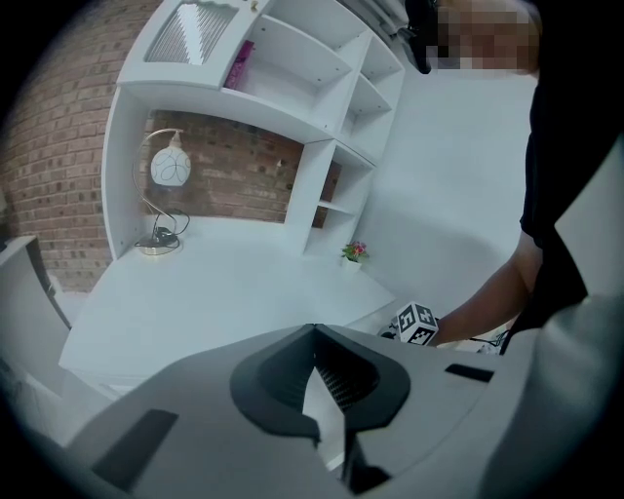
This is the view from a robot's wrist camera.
(1) How much distance separates the camera from point (276,214)?
Solution: Close to 0.849 m.
(2) How much distance separates the camera from point (193,204)?
Solution: Close to 0.577 m.
(3) How much distance separates the camera from point (208,185)?
Solution: Close to 0.579 m.
(4) How much distance separates the camera from point (185,240)?
Solution: Close to 0.509 m.
(5) How much distance separates the camera from point (377,249)?
Solution: Close to 0.859 m.
